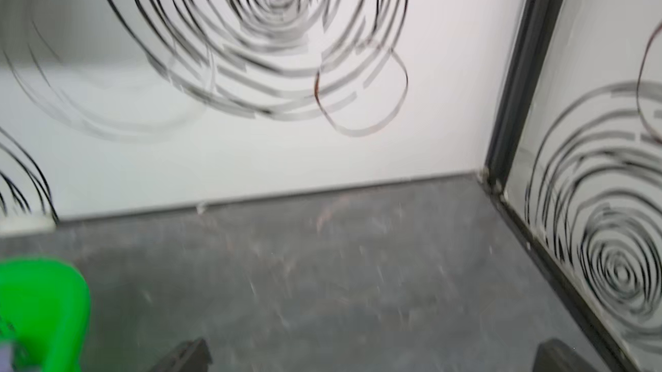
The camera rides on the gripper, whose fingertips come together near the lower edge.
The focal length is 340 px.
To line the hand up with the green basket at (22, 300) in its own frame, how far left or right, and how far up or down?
Left by 259 mm, down by 110 mm
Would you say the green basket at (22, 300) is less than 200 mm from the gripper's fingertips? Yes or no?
No
